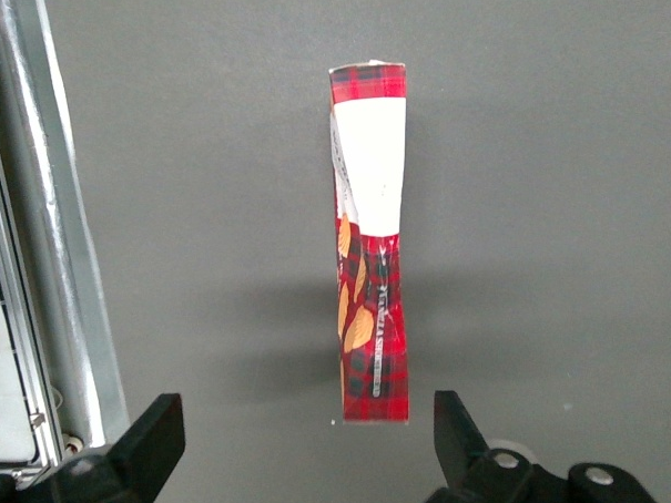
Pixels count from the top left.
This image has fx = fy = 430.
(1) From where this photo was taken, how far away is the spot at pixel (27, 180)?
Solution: ~114cm
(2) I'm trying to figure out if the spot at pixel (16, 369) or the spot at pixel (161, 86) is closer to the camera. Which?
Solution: The spot at pixel (161, 86)
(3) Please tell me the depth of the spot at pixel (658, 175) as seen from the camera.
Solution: ~33cm
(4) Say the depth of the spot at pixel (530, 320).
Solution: ~36cm
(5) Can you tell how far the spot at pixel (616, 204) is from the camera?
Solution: ~34cm
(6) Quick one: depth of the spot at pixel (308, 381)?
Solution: ~37cm
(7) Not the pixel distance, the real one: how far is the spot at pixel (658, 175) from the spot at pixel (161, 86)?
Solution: ~39cm
